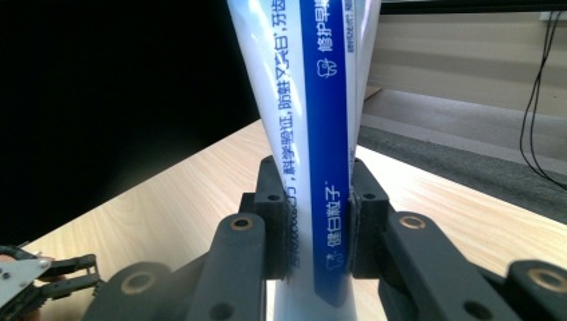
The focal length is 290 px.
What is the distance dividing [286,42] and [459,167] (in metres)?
1.496

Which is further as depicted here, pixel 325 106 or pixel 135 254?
pixel 135 254

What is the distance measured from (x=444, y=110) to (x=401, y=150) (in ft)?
1.508

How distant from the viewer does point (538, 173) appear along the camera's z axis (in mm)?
1197

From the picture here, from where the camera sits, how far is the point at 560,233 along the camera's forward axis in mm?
289

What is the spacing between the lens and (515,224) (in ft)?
1.011

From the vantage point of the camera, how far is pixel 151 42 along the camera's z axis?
697 mm

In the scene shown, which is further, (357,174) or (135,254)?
(135,254)

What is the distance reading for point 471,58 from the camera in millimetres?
1170

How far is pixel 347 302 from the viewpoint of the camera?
9.3 centimetres

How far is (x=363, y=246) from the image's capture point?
0.268 feet

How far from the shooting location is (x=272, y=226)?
8.0 centimetres

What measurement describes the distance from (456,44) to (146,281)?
1.441 meters

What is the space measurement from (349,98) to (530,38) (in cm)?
131.2

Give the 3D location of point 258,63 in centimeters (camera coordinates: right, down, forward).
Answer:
(-0.7, -2.6, 7.9)

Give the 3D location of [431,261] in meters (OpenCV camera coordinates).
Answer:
(0.030, 0.020, 0.058)

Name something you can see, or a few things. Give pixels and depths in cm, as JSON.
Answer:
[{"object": "tube", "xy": [314, 166], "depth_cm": 8.1}]

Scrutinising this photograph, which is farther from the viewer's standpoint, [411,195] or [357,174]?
[411,195]
